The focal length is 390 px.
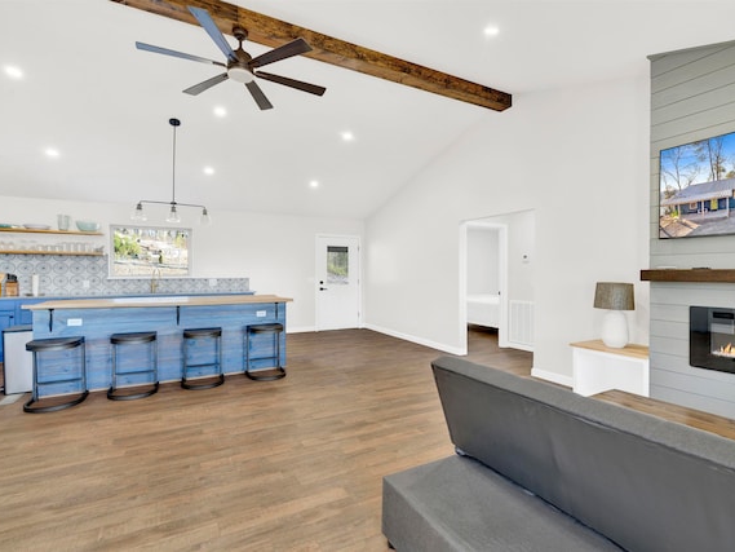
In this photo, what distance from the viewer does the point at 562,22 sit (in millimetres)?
3062

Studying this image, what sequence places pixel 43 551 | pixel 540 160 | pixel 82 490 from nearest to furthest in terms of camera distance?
pixel 43 551 → pixel 82 490 → pixel 540 160

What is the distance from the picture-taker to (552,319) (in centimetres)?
465

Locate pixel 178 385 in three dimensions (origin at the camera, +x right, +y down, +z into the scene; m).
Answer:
(-2.20, 1.28, 4.58)

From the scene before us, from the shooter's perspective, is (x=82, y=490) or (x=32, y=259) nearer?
(x=82, y=490)

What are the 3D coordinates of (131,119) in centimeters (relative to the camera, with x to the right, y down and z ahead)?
(-293, -194, 489)

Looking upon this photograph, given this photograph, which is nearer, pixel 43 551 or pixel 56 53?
pixel 43 551

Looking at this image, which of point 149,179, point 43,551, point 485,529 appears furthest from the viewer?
point 149,179

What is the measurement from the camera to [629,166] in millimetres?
3846

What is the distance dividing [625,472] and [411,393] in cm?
313

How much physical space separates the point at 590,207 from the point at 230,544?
4.39 metres

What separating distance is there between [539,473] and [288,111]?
4820mm

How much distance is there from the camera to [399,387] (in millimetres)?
4469

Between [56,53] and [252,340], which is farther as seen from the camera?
[252,340]

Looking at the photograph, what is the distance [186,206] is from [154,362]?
3564 mm

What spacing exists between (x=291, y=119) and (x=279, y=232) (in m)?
3.36

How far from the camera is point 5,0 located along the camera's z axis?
10.5 feet

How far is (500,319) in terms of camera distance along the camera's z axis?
691 centimetres

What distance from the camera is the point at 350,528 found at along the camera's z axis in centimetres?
206

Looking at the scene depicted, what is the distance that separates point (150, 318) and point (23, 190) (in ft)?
12.1

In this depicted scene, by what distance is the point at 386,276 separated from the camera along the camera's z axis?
8157 mm

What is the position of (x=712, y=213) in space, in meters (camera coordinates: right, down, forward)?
(2.76, -0.50, 3.05)

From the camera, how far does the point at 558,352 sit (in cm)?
460
